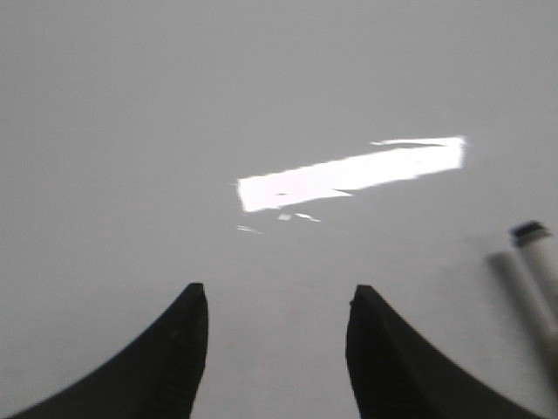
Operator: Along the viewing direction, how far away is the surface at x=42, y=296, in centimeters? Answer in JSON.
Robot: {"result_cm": 20.0}
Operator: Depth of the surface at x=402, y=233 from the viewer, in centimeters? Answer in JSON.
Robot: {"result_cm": 22.0}
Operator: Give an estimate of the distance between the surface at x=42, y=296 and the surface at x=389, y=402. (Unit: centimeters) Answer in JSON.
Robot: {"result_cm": 17.5}
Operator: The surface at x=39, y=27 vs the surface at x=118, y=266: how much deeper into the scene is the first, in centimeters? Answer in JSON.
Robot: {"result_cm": 5.2}
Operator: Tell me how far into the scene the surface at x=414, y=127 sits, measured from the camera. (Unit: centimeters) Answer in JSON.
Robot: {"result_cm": 24.5}
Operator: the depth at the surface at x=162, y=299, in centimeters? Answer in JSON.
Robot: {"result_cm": 20.2}
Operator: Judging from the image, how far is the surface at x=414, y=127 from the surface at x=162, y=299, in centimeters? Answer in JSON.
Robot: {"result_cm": 16.3}
